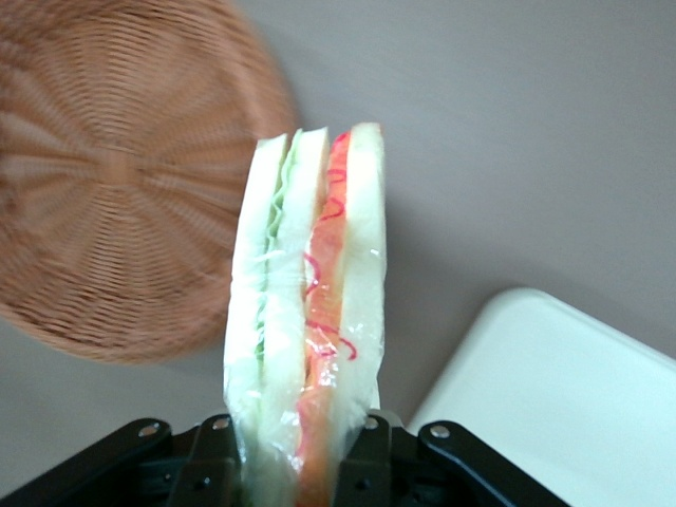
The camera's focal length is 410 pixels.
Hey, which is nearer the camera, the sandwich at 306,317 or the tray at 549,401? The sandwich.
Hey, which is nearer the camera, the point at 316,362 or the point at 498,62? The point at 316,362.
Hey, which is nearer the camera, the point at 633,58 or the point at 284,298? The point at 284,298.
Hey, which is nearer the camera, the point at 98,483 or the point at 424,101? The point at 98,483.
Quick one: depth of the point at 406,357? About 13.5 in.
What is the distance between the point at 424,101 and the tray at 549,401, measured point to point? About 10.2 in.
